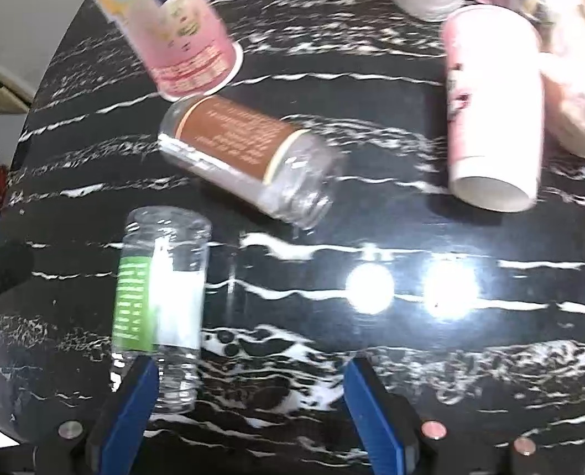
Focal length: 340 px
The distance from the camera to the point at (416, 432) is 7.1 cm.
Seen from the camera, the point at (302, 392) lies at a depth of 21.4 cm.
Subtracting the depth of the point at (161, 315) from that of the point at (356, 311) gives 3.8 cm.
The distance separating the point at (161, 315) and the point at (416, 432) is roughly 15.9 cm.
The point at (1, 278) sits 10.0 cm from the camera.
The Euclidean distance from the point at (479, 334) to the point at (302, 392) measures 13.1 cm.
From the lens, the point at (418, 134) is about 25.1 cm away.
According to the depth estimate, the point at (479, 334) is 20.6 cm from the camera.
